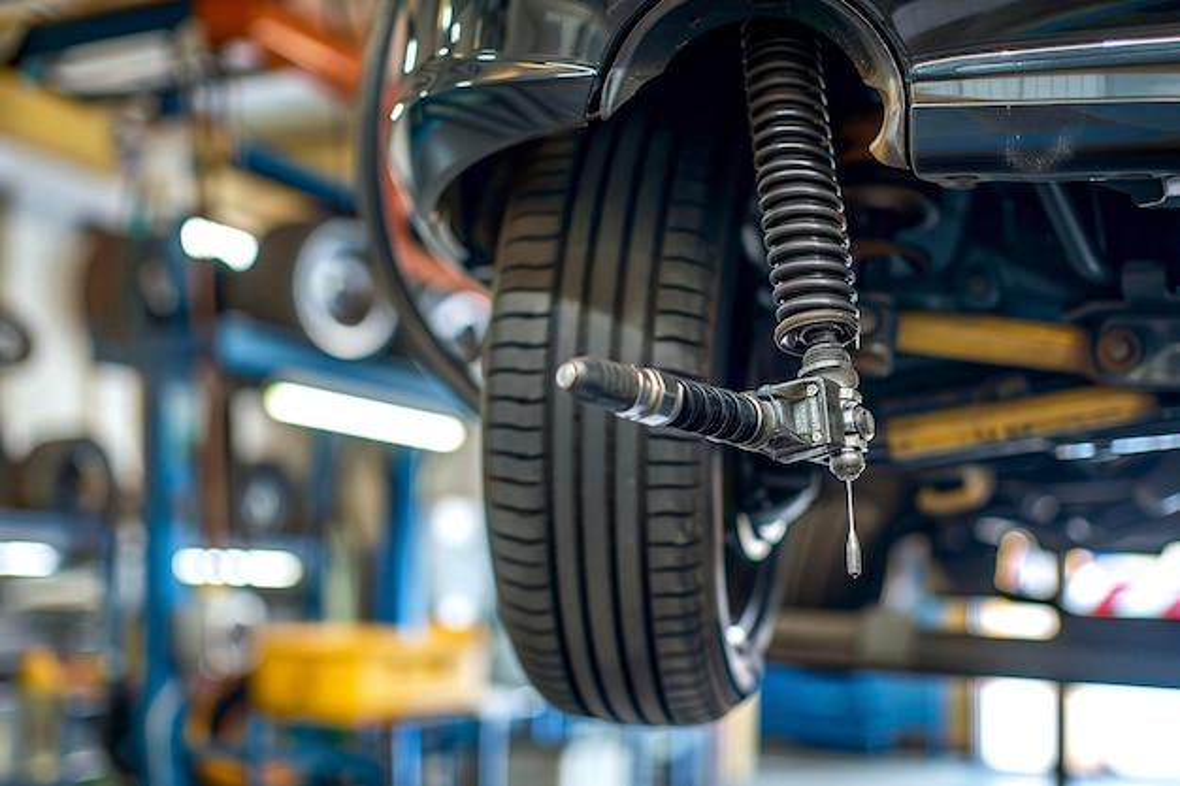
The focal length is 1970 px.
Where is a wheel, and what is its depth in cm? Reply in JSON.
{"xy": [607, 479], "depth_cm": 215.4}
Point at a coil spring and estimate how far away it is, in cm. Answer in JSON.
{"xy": [798, 189], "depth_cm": 189.4}
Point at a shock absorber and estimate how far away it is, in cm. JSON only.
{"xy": [794, 283], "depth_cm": 188.8}
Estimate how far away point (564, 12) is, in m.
1.893
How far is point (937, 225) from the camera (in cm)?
224.4
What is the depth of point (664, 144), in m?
2.174
